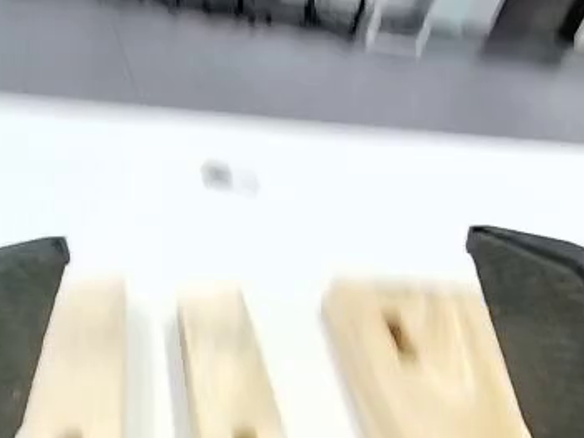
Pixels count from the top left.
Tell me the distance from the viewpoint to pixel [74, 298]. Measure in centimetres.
27.5 centimetres
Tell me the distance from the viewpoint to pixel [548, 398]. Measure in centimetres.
7.9 centimetres
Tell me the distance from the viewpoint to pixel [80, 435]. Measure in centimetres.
20.8 centimetres
